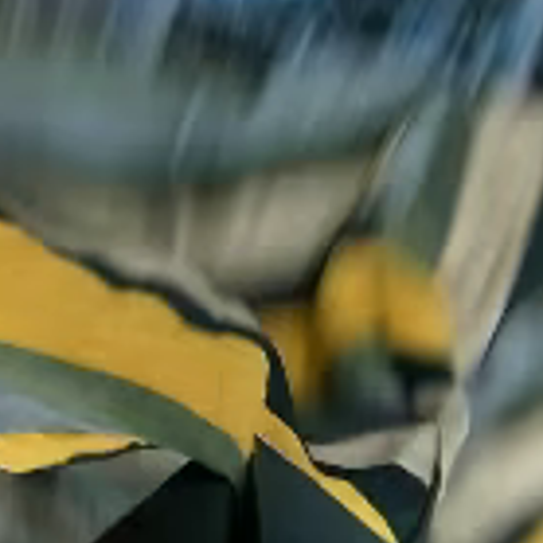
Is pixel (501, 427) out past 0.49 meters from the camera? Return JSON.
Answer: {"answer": false}
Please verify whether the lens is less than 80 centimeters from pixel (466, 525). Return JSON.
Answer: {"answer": true}
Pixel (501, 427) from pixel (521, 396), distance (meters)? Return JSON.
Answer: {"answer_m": 0.014}
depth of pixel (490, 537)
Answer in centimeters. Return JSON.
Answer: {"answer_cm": 33.2}
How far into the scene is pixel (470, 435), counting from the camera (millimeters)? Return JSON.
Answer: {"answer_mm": 324}
